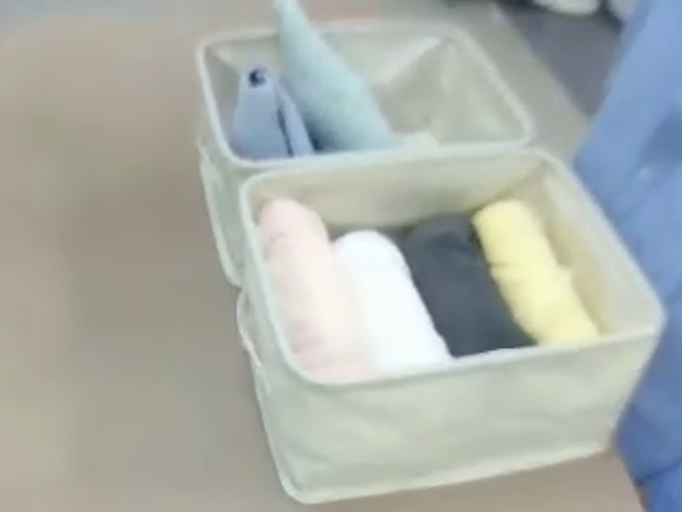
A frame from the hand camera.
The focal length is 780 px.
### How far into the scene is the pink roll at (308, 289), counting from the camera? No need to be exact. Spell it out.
fifty-eight centimetres

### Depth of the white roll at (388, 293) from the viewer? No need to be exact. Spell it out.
sixty-one centimetres

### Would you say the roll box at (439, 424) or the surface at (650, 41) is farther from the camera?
the surface at (650, 41)

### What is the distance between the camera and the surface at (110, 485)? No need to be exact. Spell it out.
fifty-six centimetres

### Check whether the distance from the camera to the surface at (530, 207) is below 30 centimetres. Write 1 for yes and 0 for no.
0

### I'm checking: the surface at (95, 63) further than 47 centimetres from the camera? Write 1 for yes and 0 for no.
1

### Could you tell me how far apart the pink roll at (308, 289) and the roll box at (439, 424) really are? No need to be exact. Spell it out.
fourteen centimetres

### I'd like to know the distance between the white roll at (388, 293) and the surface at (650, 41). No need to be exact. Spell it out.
thirty-seven centimetres

